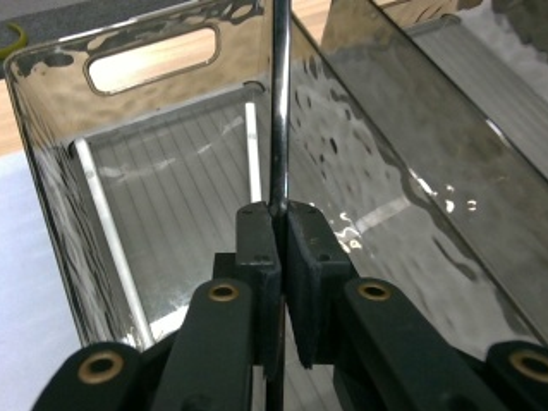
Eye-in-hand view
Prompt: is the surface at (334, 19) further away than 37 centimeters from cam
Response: No.

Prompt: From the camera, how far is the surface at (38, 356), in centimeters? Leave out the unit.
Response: 18.5

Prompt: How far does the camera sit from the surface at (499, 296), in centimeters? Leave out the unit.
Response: 15.5

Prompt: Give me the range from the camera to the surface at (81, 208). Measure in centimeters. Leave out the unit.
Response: 21.5

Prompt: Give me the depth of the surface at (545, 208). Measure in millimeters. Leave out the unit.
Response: 183

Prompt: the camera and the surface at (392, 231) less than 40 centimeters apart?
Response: Yes.

